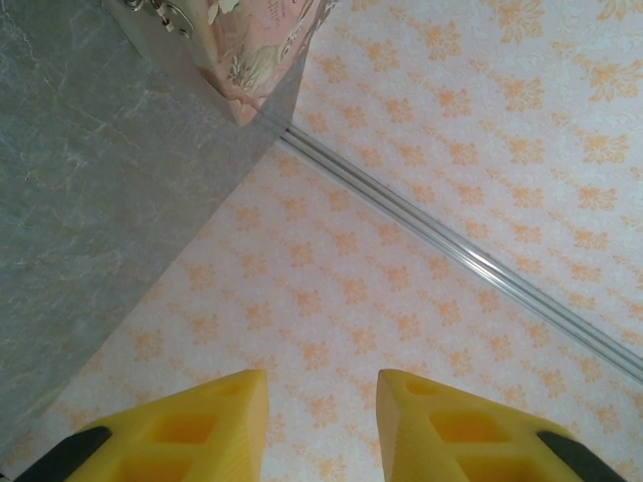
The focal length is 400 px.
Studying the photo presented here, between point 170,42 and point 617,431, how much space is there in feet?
3.25

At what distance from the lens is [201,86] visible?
0.24m

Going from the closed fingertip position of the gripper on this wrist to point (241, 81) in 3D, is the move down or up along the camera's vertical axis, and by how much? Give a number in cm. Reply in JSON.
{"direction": "up", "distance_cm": 13.0}

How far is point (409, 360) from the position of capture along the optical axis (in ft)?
2.41

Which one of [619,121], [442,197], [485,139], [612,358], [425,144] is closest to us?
[619,121]

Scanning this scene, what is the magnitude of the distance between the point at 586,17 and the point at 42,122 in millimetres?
496

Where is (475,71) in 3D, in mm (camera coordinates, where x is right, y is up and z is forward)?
(208, 222, 512)

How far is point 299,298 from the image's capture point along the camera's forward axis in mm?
731

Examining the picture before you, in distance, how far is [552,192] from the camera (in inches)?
23.54

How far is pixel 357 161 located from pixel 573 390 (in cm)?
62.6

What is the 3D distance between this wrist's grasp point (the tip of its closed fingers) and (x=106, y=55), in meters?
0.26

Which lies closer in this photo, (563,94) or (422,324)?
(563,94)

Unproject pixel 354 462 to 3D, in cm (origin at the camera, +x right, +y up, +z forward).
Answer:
(6.3, -37.0, 65.9)

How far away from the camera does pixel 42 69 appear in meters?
0.21

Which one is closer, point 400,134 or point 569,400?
point 400,134

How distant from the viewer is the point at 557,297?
0.79 m

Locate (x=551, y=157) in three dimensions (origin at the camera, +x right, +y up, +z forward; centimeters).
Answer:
(33.0, 11.9, 55.1)

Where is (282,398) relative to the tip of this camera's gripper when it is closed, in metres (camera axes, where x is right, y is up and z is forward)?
(-0.058, -0.230, 0.575)

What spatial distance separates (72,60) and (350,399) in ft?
2.07

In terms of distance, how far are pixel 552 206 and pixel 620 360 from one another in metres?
0.43

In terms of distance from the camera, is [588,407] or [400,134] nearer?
[400,134]

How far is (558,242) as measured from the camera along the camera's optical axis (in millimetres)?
672

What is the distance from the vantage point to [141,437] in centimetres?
6.2

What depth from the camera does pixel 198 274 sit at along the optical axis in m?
0.71

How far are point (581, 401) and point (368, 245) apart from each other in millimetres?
520

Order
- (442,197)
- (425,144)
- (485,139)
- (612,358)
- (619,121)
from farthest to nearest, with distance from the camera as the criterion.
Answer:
(612,358)
(442,197)
(425,144)
(485,139)
(619,121)

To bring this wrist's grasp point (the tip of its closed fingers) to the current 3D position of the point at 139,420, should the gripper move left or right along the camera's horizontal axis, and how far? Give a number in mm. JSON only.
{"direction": "left", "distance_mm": 31}
